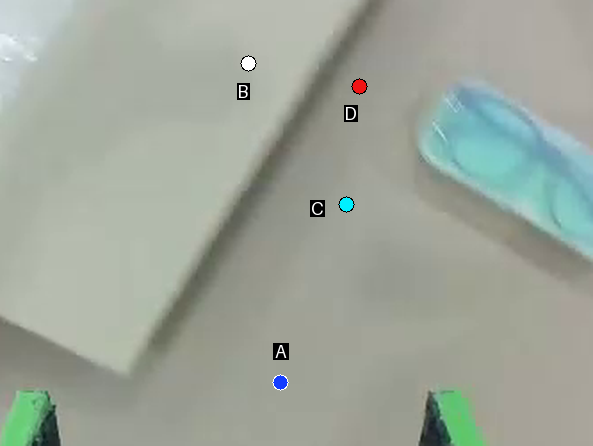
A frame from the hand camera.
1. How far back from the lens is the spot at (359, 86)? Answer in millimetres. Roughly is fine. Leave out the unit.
399
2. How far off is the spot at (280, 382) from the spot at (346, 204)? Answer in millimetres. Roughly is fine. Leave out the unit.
114
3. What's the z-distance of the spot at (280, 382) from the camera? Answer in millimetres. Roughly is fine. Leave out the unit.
376
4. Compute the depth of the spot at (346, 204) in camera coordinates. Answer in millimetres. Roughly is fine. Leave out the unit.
391
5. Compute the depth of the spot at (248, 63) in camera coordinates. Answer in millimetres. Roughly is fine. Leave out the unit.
341
